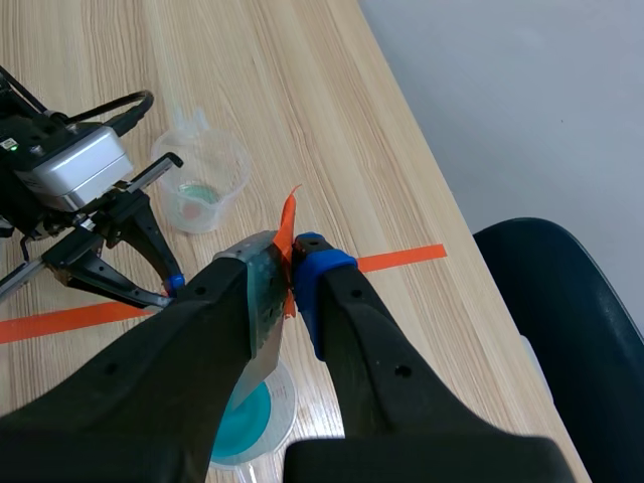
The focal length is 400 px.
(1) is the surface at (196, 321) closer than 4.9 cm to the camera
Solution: No
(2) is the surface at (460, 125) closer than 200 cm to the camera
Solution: Yes
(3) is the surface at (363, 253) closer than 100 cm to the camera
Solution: Yes
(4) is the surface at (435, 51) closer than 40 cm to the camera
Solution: No
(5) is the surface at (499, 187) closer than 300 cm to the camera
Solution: Yes
